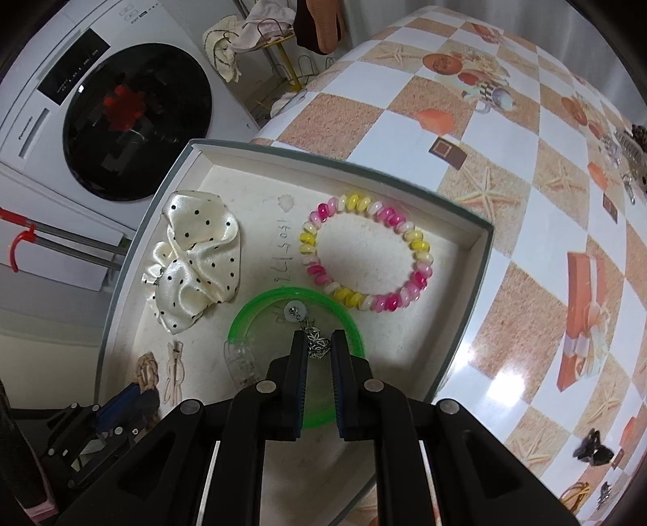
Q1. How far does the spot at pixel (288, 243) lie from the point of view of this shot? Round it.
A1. 15 centimetres

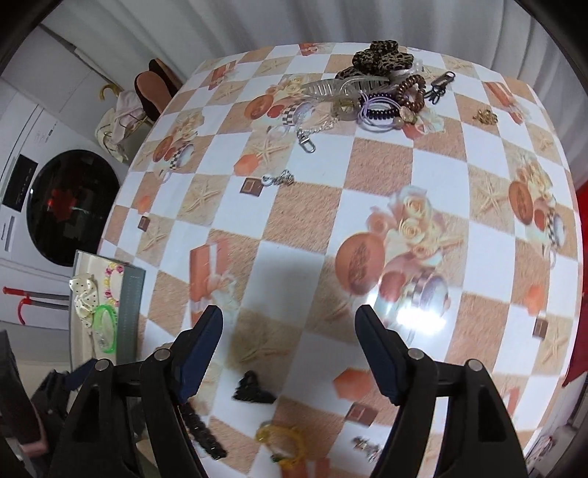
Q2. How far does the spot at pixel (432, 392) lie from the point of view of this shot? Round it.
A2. 5 centimetres

